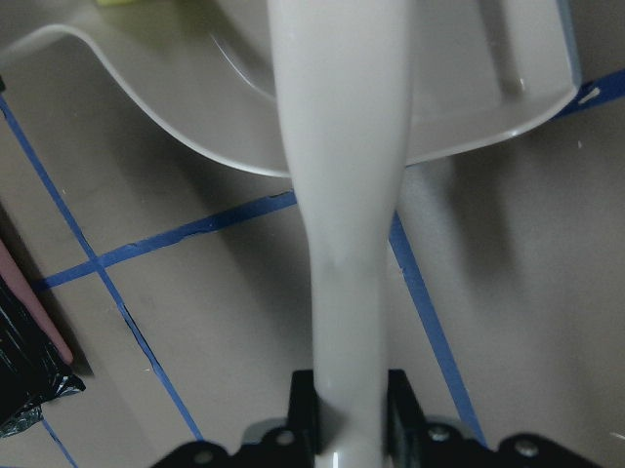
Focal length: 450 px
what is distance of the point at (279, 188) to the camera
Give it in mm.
I'd say 254 mm.
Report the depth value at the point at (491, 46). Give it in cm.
Maybe 18.2 cm.
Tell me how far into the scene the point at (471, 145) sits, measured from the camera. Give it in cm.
Around 19.9 cm.
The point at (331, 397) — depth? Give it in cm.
About 13.5 cm from the camera.
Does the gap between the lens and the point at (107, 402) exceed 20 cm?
yes
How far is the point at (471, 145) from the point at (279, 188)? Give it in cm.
Around 10.5 cm.
